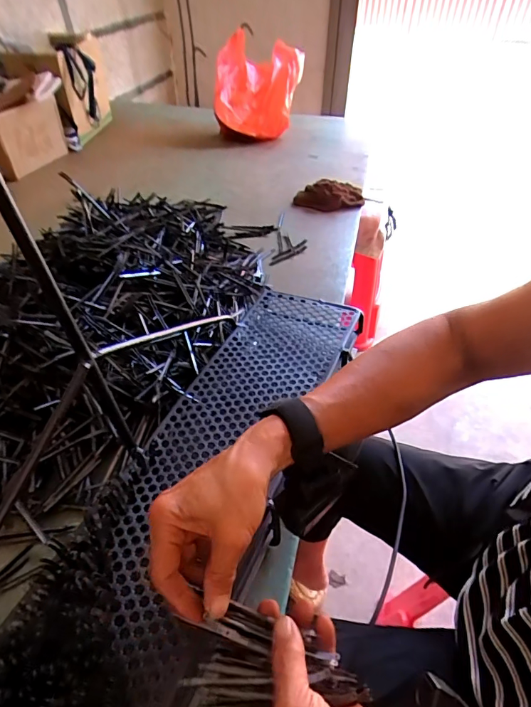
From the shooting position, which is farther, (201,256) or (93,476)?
(201,256)

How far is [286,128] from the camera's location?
3.767ft

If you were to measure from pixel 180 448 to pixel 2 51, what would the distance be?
1164 millimetres

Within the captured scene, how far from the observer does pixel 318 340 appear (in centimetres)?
53.2

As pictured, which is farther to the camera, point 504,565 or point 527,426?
point 527,426

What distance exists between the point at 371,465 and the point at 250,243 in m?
0.488

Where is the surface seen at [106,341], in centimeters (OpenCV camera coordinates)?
(-20.0, -1.5, 53.4)

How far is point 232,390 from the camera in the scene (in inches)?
18.83

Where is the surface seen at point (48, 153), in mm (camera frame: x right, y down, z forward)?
(-558, -514, 1089)

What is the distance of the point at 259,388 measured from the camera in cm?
47.9

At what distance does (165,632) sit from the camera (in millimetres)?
308

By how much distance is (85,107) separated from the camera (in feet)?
3.748

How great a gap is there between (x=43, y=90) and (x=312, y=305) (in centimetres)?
86.5

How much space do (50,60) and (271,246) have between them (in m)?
0.761

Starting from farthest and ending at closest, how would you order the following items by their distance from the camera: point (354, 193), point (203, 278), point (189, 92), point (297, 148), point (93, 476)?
point (189, 92) > point (297, 148) > point (354, 193) > point (203, 278) > point (93, 476)

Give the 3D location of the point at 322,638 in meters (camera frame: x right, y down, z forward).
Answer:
(0.039, 0.196, 0.292)

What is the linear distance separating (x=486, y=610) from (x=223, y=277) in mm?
554

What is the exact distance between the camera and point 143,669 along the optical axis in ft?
0.962

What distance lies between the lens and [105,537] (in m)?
0.356

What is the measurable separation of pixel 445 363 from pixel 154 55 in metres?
1.724

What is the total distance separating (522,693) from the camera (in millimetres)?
326

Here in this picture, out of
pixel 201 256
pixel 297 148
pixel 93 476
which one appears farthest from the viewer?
pixel 297 148

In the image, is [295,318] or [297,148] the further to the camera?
[297,148]
